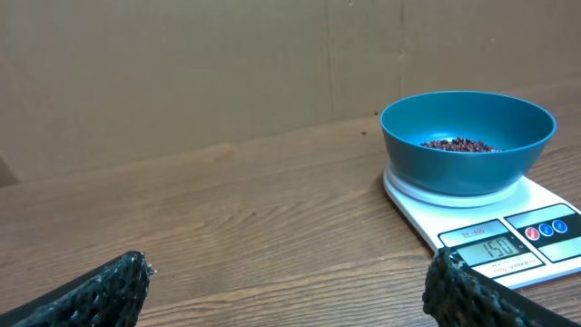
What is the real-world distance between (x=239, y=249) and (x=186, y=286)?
68 mm

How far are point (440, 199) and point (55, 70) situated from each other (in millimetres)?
635

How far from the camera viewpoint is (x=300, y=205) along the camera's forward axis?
400 millimetres

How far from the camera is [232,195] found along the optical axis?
1.457ft

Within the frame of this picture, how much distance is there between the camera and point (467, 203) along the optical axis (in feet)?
0.996

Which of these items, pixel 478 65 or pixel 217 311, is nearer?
pixel 217 311

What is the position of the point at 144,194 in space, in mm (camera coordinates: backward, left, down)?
(-486, 244, 50)

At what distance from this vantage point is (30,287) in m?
0.341

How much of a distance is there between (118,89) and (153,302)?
1.346ft

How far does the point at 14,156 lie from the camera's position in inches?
22.37

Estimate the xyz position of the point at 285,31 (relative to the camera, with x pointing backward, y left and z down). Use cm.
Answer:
(-53.5, 1.2, -24.2)

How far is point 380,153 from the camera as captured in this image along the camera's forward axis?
0.486 metres

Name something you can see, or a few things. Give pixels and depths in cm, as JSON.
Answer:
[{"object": "bowl", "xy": [467, 141], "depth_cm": 38.5}, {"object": "brown cardboard wall", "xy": [182, 64], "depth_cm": 53.5}, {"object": "scale", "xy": [495, 238], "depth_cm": 27.9}]

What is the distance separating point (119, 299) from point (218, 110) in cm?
53.3

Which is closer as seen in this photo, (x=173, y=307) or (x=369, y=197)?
(x=173, y=307)

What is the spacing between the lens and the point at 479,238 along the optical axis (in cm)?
28.1

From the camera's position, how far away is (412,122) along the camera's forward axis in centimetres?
40.1

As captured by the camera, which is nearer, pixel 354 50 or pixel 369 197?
pixel 369 197
